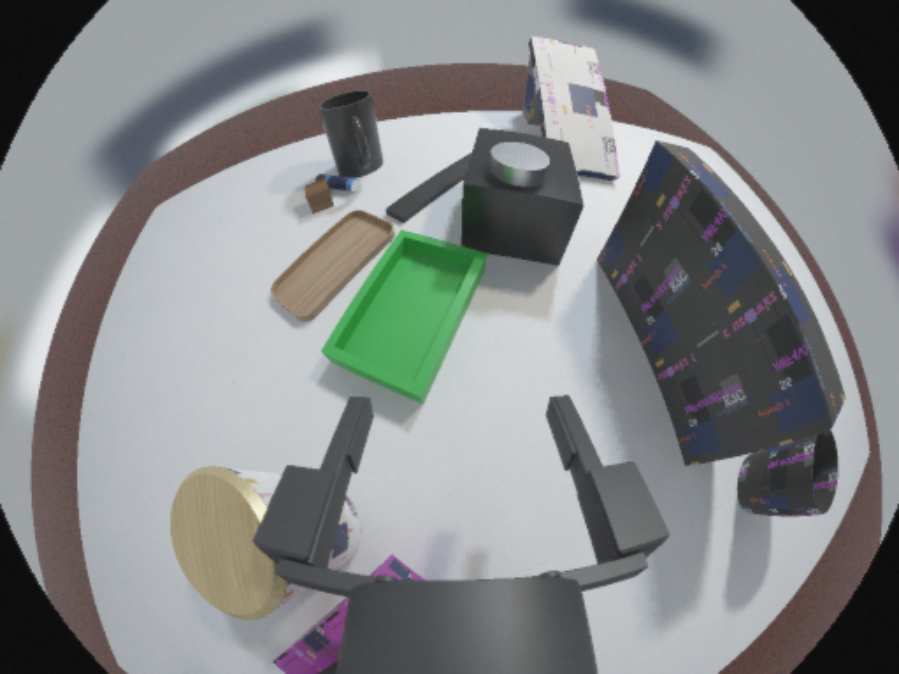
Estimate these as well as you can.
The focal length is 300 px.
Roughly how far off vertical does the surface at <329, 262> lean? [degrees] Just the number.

90

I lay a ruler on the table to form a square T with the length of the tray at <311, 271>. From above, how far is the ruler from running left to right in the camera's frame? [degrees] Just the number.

36

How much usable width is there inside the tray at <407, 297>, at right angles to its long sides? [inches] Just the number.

3

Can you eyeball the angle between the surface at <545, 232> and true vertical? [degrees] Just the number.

0

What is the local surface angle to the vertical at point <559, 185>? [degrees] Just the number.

90

